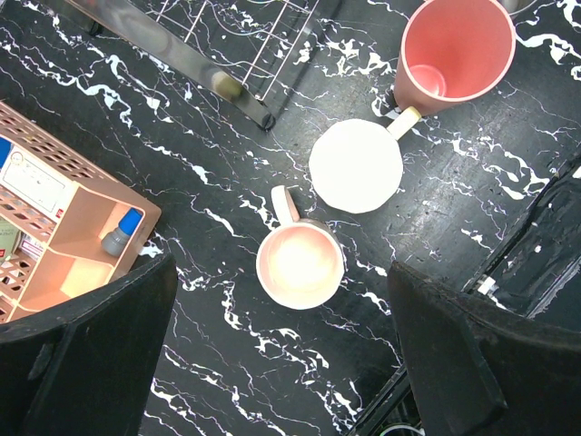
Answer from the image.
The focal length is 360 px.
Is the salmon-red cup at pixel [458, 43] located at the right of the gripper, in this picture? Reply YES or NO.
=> YES.
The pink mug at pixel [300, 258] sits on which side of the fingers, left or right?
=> I'm going with right.
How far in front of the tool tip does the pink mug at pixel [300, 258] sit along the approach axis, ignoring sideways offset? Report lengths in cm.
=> 16.7 cm ahead.
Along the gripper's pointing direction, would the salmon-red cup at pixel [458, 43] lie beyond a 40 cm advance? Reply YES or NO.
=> NO.
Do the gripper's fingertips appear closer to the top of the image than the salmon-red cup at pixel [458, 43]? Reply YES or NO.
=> NO.
